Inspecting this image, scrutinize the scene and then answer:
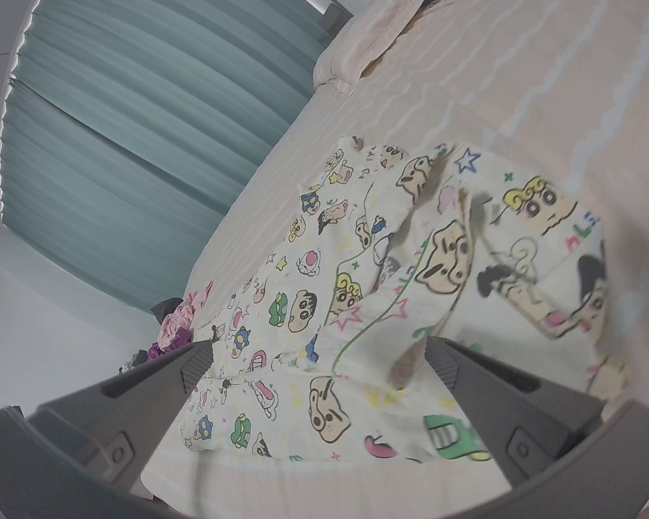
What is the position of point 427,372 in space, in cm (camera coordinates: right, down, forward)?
(5.6, 6.2, 11.3)

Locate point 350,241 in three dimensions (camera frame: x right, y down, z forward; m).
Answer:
(0.030, -0.020, 0.259)

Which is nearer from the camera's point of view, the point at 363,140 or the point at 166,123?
the point at 363,140

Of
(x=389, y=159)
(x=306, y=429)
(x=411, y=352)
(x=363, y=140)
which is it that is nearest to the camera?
(x=411, y=352)

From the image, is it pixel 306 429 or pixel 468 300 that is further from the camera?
pixel 306 429

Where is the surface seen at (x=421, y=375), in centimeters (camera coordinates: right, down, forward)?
(5.3, 6.4, 11.2)

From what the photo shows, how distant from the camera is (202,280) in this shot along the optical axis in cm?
97.1

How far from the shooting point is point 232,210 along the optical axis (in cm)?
122.4

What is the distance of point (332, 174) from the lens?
0.368 m

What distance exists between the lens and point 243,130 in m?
1.313

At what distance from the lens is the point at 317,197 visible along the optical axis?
1.210ft

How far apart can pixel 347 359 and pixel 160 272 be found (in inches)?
93.59

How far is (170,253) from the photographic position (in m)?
1.781

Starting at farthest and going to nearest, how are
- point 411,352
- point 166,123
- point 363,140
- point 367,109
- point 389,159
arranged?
point 166,123, point 367,109, point 363,140, point 389,159, point 411,352

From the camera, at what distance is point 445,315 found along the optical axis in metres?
0.128

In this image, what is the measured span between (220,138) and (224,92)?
31.4 cm

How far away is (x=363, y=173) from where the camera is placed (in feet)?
0.921

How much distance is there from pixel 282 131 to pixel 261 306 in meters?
1.408

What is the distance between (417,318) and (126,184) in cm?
206.2

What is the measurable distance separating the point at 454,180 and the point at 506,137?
6.1 centimetres

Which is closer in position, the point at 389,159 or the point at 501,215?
the point at 501,215

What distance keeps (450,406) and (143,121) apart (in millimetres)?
1911

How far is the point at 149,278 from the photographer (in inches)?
74.72
